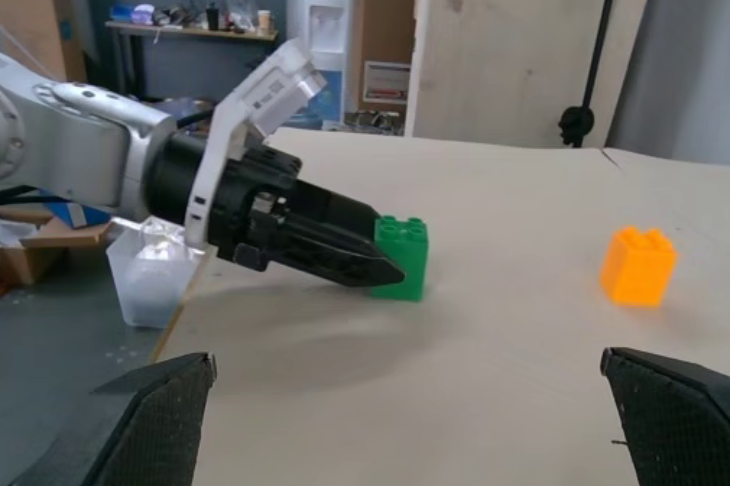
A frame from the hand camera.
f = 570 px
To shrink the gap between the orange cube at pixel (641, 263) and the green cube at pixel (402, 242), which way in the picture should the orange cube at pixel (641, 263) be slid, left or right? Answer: Left.
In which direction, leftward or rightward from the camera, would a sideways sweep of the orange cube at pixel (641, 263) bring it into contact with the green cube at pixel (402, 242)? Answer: Leftward.
